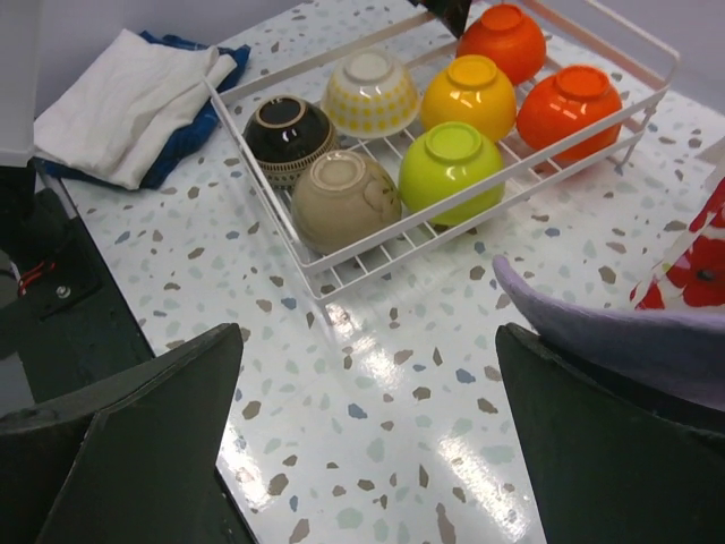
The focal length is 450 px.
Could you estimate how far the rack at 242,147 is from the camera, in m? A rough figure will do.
Around 0.44 m
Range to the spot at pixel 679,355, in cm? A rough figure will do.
Around 8 cm
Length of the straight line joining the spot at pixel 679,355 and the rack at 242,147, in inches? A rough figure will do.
Around 17 in
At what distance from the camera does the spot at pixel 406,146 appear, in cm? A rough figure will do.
Around 57 cm
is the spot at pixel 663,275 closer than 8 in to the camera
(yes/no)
No
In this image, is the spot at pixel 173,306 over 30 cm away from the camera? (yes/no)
Yes
